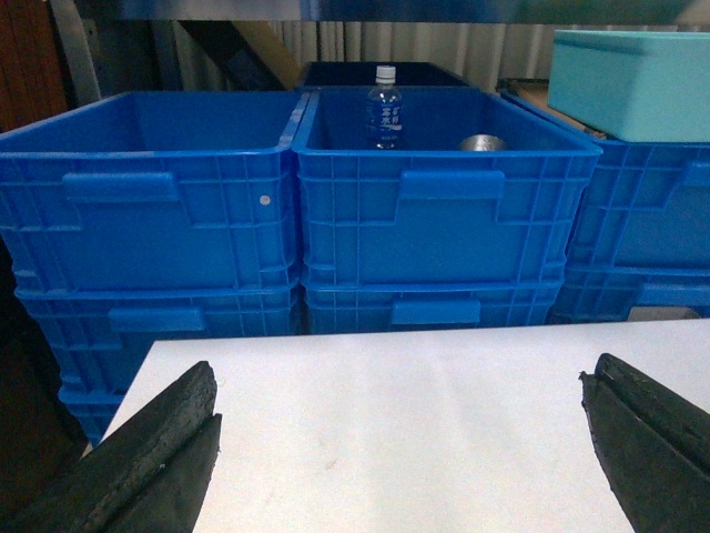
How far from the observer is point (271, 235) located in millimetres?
477

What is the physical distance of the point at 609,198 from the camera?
0.52 metres

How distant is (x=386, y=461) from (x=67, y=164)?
1.310ft

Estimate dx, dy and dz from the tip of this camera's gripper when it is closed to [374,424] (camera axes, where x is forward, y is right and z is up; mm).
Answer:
(317, -1, -113)

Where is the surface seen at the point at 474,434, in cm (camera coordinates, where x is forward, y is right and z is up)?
(40.8, 9.8, -14.1)

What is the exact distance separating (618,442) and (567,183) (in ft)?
1.43

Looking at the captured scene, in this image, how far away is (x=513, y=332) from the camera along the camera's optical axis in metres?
0.53

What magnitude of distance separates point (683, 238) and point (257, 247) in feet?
1.68

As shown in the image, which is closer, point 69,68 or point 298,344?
point 298,344

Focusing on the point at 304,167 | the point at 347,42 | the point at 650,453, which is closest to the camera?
the point at 650,453

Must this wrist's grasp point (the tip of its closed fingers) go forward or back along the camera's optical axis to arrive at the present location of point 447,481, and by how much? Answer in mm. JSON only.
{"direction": "forward", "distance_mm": 265}

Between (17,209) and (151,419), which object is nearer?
(151,419)

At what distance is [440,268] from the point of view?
1.686 feet

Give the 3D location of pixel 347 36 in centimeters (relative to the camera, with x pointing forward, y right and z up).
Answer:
(176.6, -7.2, 96.1)

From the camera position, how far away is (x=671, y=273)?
56.6cm

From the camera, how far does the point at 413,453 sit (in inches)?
15.30

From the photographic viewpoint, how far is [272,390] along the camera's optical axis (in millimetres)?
452

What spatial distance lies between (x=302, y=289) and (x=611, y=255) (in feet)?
1.26

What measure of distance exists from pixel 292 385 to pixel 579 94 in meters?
0.50

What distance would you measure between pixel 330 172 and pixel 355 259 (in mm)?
104

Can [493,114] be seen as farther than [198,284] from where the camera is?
Yes

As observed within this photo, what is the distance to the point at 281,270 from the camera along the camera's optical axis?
1.637 ft

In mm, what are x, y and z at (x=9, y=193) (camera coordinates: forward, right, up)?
(433, -345, 83)

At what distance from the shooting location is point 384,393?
450 mm

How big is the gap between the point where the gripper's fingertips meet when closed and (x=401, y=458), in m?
0.31

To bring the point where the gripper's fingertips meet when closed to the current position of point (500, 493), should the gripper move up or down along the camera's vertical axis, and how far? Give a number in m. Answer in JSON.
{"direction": "down", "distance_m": 0.148}

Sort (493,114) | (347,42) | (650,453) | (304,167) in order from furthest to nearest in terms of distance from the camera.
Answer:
(347,42) → (493,114) → (304,167) → (650,453)
